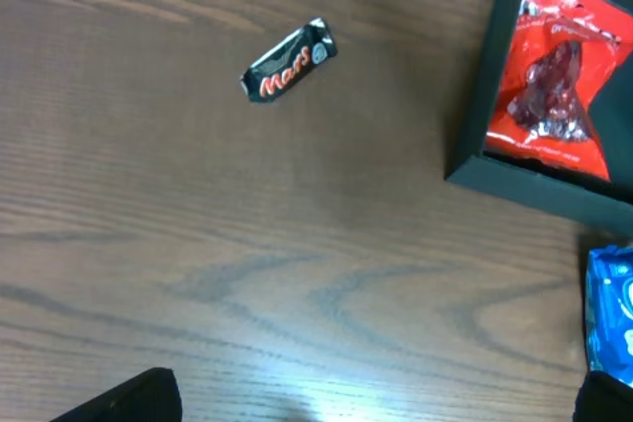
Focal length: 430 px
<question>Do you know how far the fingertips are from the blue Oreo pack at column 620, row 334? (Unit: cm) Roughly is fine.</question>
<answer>30 centimeters.</answer>
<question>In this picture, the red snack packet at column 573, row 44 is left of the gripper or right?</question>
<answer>Right.</answer>
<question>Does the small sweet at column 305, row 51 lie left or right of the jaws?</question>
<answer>Left.</answer>
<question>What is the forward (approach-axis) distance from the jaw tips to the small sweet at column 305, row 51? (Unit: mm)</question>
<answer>295 millimeters.</answer>
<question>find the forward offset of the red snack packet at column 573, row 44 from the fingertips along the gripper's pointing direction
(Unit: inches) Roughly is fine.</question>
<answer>11 inches.</answer>
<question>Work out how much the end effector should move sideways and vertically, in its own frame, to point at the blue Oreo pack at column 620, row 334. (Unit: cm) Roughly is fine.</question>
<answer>Right: 19 centimeters, down: 13 centimeters.</answer>
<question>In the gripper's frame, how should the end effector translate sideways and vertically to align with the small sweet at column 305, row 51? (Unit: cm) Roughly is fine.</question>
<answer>Left: 5 centimeters, up: 6 centimeters.</answer>
